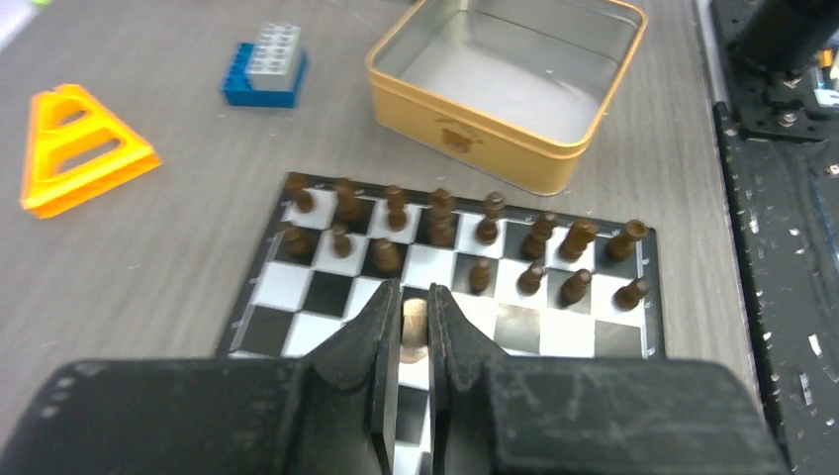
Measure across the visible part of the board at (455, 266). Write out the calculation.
Real size ≈ 28.2 cm
Opposite edges: (250, 266), (657, 266)
Size in the image = 657 − 250 = 407 px
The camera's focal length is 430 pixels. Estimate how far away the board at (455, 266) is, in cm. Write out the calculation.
Depth = focal length × real size ÷ size in the image = 430 × 28.2 ÷ 407 = 29.8 cm
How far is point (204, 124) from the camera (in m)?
0.381
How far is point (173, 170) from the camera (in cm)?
35.7
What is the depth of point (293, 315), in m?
0.279
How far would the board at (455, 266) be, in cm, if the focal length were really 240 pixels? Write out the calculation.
Depth = focal length × real size ÷ size in the image = 240 × 28.2 ÷ 407 = 16.6 cm
